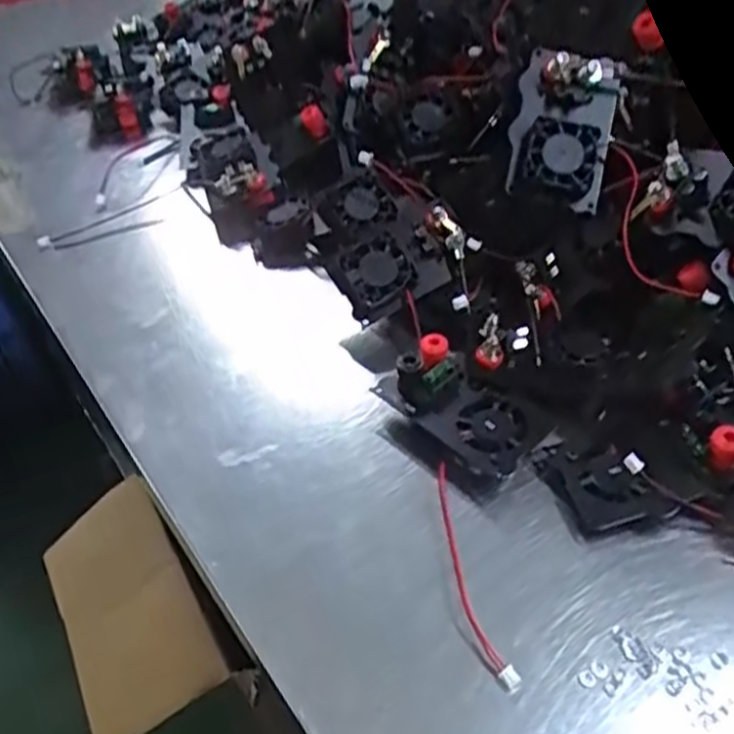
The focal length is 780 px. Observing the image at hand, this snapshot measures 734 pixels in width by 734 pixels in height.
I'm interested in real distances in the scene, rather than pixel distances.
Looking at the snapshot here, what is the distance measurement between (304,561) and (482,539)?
9.0cm

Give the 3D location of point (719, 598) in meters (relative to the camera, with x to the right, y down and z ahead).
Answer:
(0.164, 0.108, 0.361)

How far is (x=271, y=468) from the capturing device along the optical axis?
1.416 feet

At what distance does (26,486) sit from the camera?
136.2 cm

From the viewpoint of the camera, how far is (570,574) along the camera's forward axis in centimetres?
37.4

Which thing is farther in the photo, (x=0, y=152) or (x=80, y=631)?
(x=80, y=631)

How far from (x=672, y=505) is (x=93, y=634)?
2.183ft

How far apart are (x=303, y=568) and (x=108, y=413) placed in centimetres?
15.2

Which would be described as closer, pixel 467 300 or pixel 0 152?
pixel 467 300

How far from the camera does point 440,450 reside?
0.425 metres

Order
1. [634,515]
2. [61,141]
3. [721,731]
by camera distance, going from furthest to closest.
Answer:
[61,141], [634,515], [721,731]

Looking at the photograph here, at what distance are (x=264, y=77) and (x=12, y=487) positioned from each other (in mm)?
1027

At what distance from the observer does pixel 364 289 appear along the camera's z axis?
0.466 meters

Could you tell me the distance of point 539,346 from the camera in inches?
17.34

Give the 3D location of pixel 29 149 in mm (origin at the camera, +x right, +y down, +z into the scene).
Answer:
(-274, -177, 633)

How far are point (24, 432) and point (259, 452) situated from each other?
112.1 centimetres

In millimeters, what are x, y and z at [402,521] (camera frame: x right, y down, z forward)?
(18, 79, 396)

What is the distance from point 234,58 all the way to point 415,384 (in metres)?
0.345

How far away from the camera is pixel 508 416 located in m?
0.421

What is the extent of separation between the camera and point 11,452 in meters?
1.351

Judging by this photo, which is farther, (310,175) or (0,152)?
(0,152)

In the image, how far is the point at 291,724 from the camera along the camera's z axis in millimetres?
758

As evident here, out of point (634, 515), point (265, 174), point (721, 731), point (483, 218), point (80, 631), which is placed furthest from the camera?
point (80, 631)
